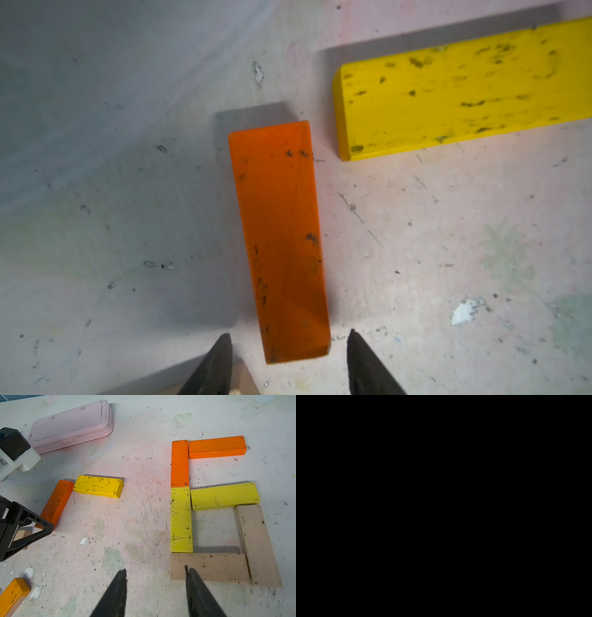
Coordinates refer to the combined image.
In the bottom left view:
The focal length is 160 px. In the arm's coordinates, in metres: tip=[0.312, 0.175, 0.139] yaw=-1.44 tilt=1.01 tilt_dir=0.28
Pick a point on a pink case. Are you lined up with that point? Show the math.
Pink case: pixel (72, 426)
Spot straight below the gripper: (173, 580)
Offset right in the image ≈ -0.204 m
Offset up in the image ≈ 0.275 m
Image right, in the arm's axes = (cos(yaw), sin(yaw)) = (cos(-1.44), sin(-1.44)) = (0.130, -0.991)
Image up, in the arm's axes = (-sin(yaw), cos(yaw)) = (0.991, 0.130)
Move = offset right * image right + offset up * image up = -0.204 * (0.130, -0.991) + 0.275 * (0.991, 0.130) = (0.246, 0.238) m
New position = tip + move = (0.312, 0.175) + (0.246, 0.238) = (0.558, 0.413) m
Distance to move = sqrt(0.246^2 + 0.238^2) = 0.342 m
Lined up (within 0.02 m)? 0.342 >= 0.02, so no
